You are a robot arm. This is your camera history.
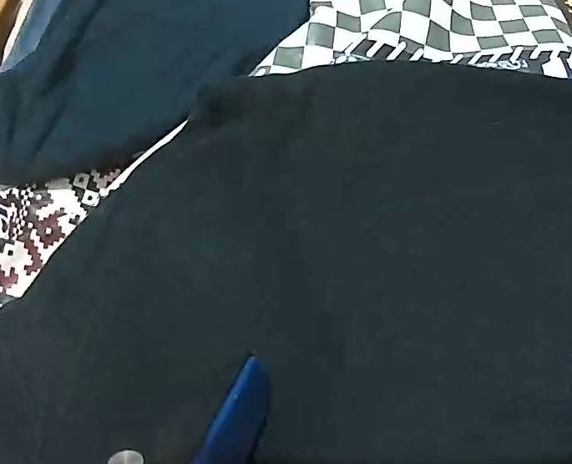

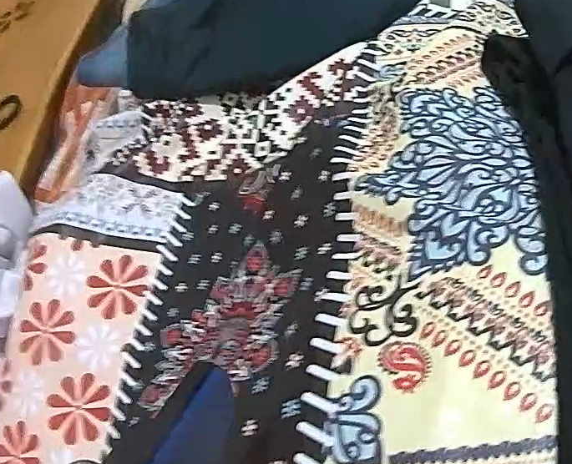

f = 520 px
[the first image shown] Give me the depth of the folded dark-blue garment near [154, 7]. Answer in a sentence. The distance between the lens and the folded dark-blue garment near [154, 7] is 35.2 cm.
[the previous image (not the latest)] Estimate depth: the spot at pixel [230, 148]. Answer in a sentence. Seen from the camera, the spot at pixel [230, 148] lies at a depth of 18.9 cm.
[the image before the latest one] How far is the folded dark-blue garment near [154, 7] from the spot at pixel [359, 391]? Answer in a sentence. A straight line from the folded dark-blue garment near [154, 7] to the spot at pixel [359, 391] would be 32.9 cm long.
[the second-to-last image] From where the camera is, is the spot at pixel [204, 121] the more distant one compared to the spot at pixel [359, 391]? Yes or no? Yes.
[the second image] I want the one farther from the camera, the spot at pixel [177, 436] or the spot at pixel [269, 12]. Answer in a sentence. Comparing the spot at pixel [269, 12] and the spot at pixel [177, 436], the more distant object is the spot at pixel [269, 12].
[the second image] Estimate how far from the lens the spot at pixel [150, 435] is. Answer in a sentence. The range from the camera to the spot at pixel [150, 435] is 9.0 cm.
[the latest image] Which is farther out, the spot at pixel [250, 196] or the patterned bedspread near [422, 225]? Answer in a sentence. Of the spot at pixel [250, 196] and the patterned bedspread near [422, 225], the more remote from the camera is the spot at pixel [250, 196].
